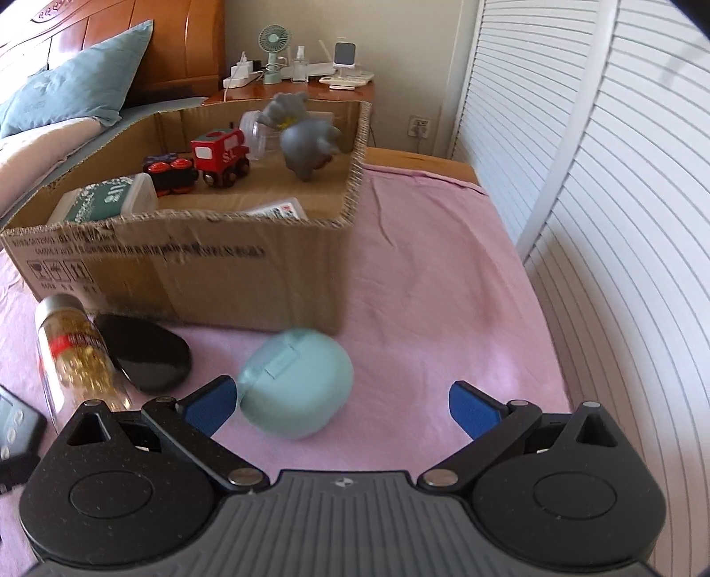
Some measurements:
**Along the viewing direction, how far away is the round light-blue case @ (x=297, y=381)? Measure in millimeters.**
Close to 126 millimeters.

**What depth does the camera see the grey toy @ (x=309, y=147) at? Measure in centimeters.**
24.0 centimeters from the camera.

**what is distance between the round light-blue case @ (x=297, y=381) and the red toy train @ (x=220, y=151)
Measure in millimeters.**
210 millimeters or so.

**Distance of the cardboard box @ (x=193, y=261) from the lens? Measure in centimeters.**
About 14.1 centimeters from the camera.

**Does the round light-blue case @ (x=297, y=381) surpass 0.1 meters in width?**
no

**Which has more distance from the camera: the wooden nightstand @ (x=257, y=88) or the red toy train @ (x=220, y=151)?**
It's the wooden nightstand.

